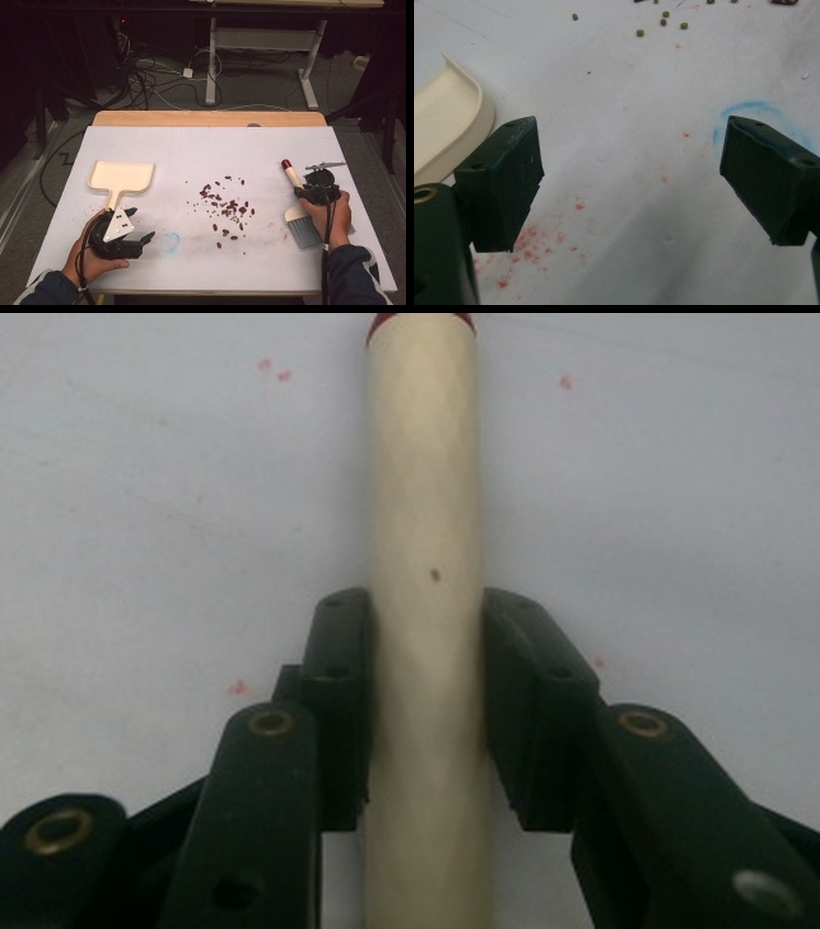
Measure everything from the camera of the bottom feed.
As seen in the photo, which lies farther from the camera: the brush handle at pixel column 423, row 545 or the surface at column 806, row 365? Probably the surface at column 806, row 365.
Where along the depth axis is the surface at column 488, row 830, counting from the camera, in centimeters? Maybe 8.7 cm.
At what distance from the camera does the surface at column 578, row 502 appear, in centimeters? It's roughly 13.2 cm from the lens.
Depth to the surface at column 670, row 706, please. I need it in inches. It's roughly 4.6 in from the lens.
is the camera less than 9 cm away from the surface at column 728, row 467 nope
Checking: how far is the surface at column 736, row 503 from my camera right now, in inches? Maybe 5.3 in.
